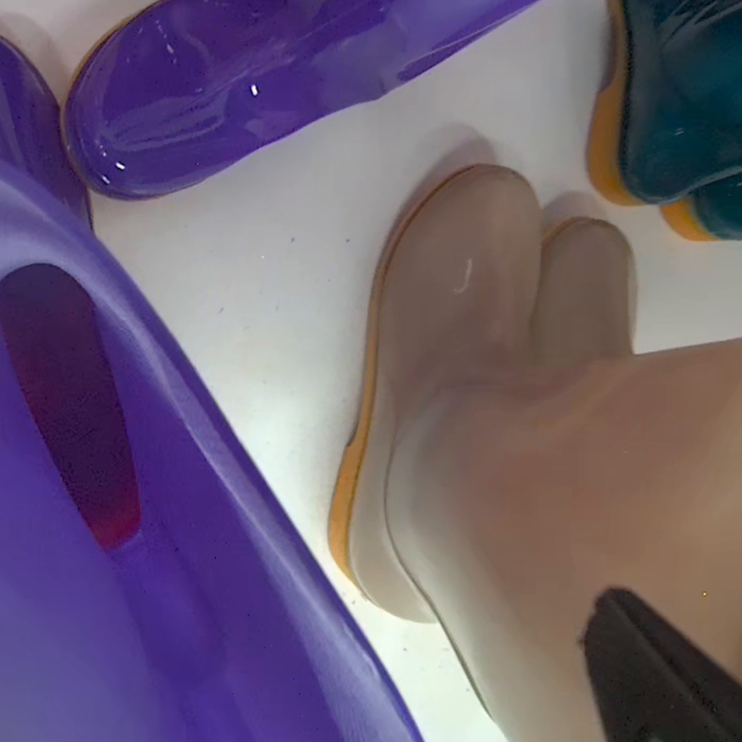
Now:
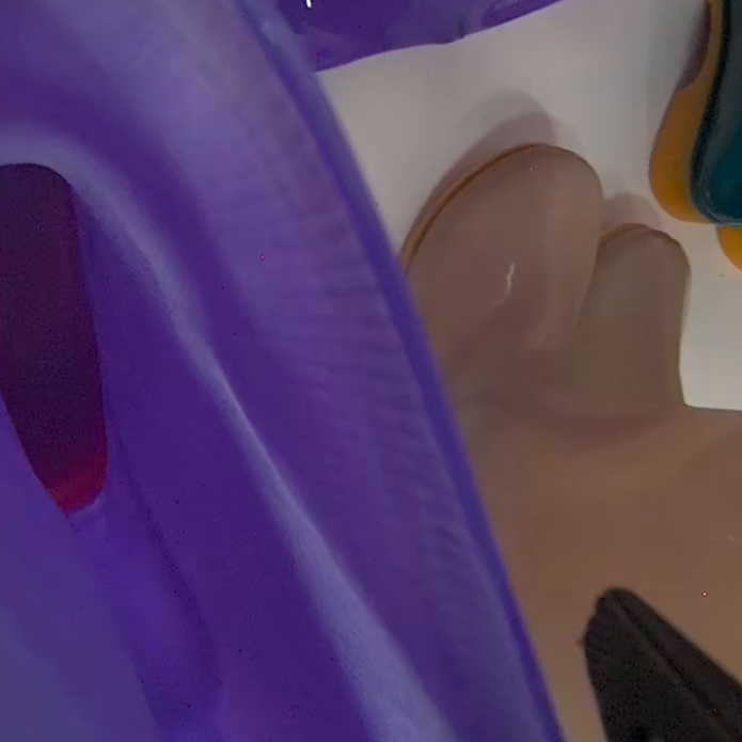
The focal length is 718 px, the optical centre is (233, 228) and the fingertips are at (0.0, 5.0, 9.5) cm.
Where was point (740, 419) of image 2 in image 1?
[641, 360]
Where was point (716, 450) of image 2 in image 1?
[620, 390]
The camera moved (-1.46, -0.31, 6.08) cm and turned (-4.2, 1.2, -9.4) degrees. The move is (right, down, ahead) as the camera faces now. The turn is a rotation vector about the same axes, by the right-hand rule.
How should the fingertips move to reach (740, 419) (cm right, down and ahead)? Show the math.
Match in image 1: (641, 360)
Lens distortion: small
With the camera's turn undone = (641, 360) rotated by (4.2, -1.2, 9.4) degrees = (594, 367)
Shift in x = 594 - 740 = -146 px
Pixels from centre = 594 - 233 = 361 px
Depth = (focal length · move right - pixels from centre · move ahead) / shift = (718 · (-1.46) - 361 · 6.08) / (-146) = (-1048.28 - 2194.88) / (-146) = -3243.16 / (-146) = 22.2 cm
Right of the camera ≈ 15.7 cm
Down from the camera ≈ 5.5 cm
From the fingertips = (right, down, depth) - fingertips = (15.7, 5.5, 22.2) - (0.0, 5.0, 9.5) = (15.7, 0.5, 12.7) cm
Between the fingers? no
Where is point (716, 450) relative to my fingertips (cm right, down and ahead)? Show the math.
Match in image 1: (620, 390)
Lens distortion: small
With the camera's turn undone = (620, 390) rotated by (4.2, -1.2, 9.4) degrees = (568, 392)
Shift in x = 568 - 716 = -148 px
Pixels from centre = 568 - 233 = 335 px
Depth = (focal length · move right - pixels from centre · move ahead) / shift = (718 · (-1.46) - 335 · 6.08) / (-148) = (-1048.28 - 2036.8) / (-148) = -3085.08 / (-148) = 20.8 cm
Right of the camera ≈ 14.0 cm
Down from the camera ≈ 6.1 cm
From the fingertips = (right, down, depth) - fingertips = (14.0, 6.1, 20.8) - (0.0, 5.0, 9.5) = (14.0, 1.1, 11.3) cm
Between the fingers? no
